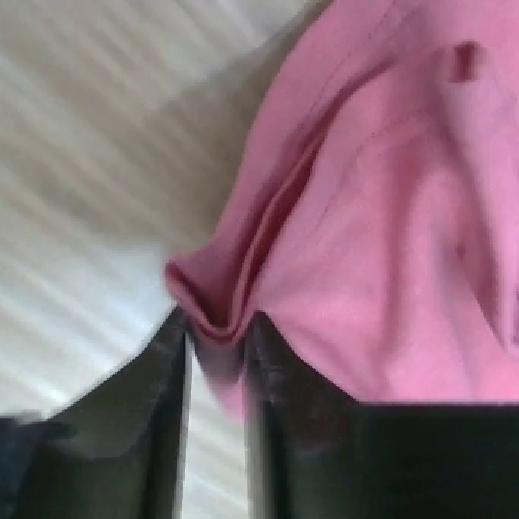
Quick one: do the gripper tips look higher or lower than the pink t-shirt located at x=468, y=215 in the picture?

lower

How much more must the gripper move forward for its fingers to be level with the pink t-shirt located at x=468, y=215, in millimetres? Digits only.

42

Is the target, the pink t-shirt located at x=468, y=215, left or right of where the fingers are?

right

